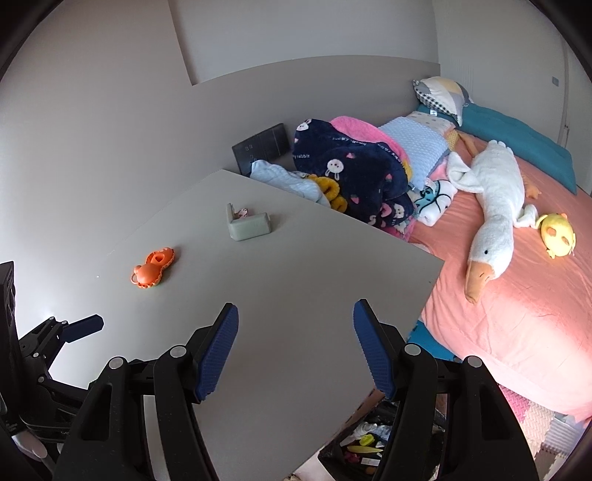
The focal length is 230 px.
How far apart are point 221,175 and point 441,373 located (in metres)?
0.513

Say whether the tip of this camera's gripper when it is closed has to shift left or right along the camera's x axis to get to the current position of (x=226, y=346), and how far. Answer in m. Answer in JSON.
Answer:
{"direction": "left", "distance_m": 0.033}

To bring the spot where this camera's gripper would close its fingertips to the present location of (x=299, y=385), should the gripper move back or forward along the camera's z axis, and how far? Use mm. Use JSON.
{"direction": "forward", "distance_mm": 49}

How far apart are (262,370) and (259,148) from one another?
51.6cm

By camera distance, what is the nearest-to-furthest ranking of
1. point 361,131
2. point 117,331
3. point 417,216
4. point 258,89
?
point 117,331
point 258,89
point 361,131
point 417,216

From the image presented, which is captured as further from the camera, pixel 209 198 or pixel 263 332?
pixel 209 198

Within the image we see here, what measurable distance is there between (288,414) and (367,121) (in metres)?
1.052

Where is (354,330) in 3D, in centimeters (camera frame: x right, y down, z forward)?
(5.7, 7.9, 20.5)

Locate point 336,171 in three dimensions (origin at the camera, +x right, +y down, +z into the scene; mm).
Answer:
(89, -171, 475)

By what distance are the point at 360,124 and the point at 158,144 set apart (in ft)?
1.627

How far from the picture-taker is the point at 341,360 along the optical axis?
0.188 metres

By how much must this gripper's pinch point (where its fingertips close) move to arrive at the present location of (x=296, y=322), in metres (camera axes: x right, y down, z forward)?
(0.000, 0.038, 0.093)

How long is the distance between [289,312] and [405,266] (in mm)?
142

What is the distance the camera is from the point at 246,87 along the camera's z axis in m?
0.433

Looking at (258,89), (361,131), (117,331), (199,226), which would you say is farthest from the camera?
(361,131)

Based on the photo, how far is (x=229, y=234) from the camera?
33.1 centimetres

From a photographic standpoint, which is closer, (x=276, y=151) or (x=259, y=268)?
(x=259, y=268)

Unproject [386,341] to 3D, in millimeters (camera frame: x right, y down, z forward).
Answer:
(36, 37, 81)

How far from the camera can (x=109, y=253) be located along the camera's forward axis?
0.367m

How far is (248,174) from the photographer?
0.556 m

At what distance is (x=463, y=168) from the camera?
65.5 cm

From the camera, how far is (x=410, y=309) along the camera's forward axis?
20.7cm

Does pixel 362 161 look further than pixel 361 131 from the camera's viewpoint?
No

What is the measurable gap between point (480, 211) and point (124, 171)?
104.6cm

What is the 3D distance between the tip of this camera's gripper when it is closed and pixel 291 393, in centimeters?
10.4

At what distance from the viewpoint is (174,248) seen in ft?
1.095

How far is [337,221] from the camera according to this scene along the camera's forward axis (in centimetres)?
31.0
